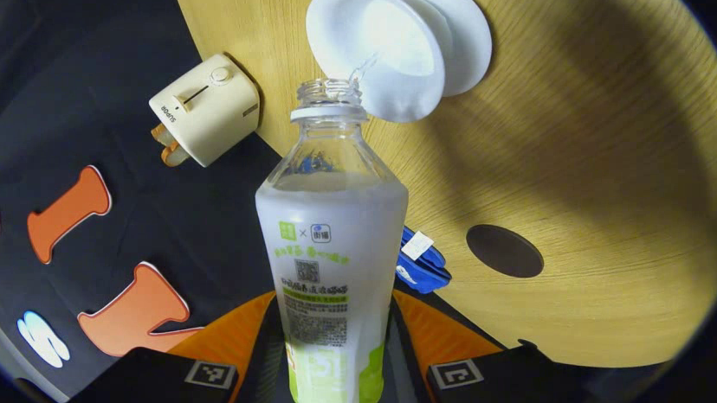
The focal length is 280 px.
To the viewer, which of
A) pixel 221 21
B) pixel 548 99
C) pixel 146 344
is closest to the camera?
pixel 548 99

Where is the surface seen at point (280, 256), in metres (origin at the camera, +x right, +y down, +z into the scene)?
(-0.027, 0.022, 0.093)

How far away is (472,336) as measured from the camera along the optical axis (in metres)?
0.093

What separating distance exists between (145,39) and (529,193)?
0.832 m

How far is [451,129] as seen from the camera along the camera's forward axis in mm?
206

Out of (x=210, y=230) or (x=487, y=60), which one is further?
(x=210, y=230)

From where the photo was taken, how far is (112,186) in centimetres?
39.0

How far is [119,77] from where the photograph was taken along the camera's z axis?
1.318 feet

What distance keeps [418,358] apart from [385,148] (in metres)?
0.247

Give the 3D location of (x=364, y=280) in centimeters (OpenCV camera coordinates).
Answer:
(0.2, 3.2, 9.5)

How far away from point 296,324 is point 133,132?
0.596 meters

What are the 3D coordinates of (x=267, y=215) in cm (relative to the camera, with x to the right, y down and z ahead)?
(-3.1, 0.6, 9.0)

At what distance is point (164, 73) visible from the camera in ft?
1.556

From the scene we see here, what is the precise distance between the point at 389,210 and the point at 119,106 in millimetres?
662

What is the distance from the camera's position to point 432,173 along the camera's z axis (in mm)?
270

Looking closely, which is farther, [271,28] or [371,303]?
[271,28]

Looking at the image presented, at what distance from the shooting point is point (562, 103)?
4.75 inches

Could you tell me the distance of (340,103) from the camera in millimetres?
96

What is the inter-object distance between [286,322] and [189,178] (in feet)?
1.696

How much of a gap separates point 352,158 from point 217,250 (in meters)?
0.510

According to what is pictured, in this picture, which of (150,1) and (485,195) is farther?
(150,1)

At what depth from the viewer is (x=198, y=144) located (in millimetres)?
370

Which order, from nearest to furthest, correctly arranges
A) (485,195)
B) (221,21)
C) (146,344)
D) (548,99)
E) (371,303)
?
1. (371,303)
2. (548,99)
3. (485,195)
4. (221,21)
5. (146,344)
